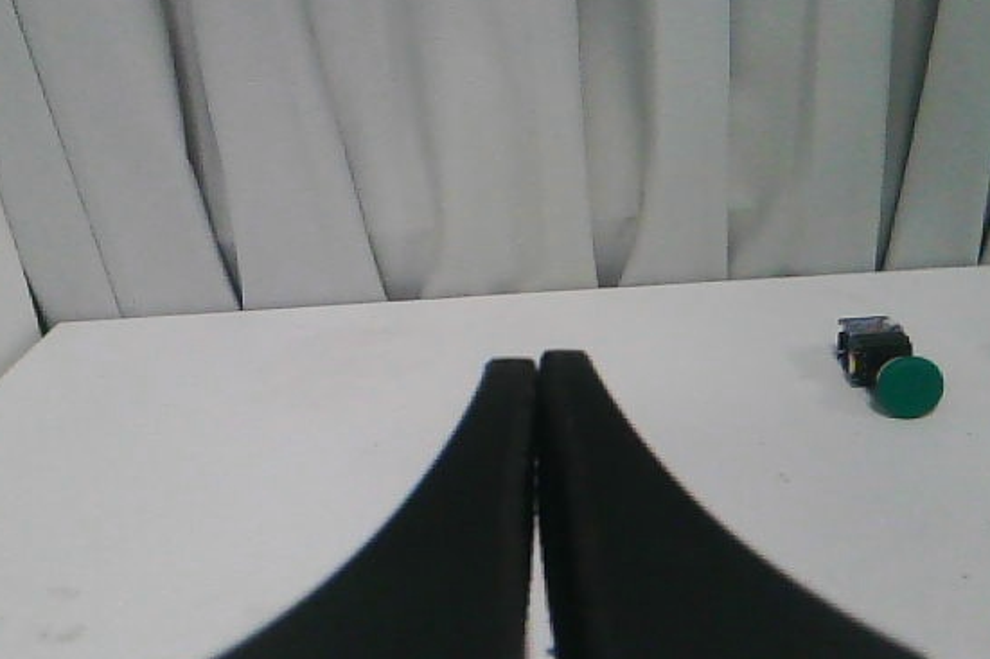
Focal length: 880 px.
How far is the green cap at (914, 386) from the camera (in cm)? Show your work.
True span ≈ 3.7 cm
Edge pixels: (875, 386), (942, 386)
Apparent span = 942 - 875 = 67 px
Depth = focal length * true span / apparent span = 880 * 3.7 / 67 = 48.6 cm
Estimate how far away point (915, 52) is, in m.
0.633
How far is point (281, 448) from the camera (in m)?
0.521
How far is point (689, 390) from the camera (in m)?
0.553
